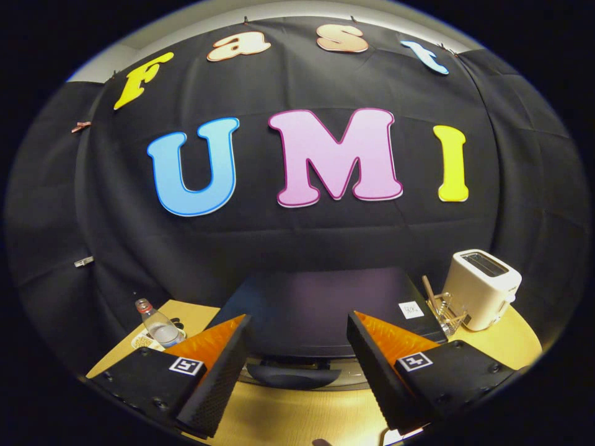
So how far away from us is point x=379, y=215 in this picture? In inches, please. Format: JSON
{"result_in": 21.4}
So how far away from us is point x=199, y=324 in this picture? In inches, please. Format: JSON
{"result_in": 18.1}
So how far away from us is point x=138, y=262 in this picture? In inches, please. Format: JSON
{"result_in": 21.7}
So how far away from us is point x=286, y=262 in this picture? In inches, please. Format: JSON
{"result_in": 22.3}
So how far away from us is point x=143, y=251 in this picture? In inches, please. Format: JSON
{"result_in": 21.2}
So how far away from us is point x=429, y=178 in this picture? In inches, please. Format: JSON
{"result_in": 20.5}
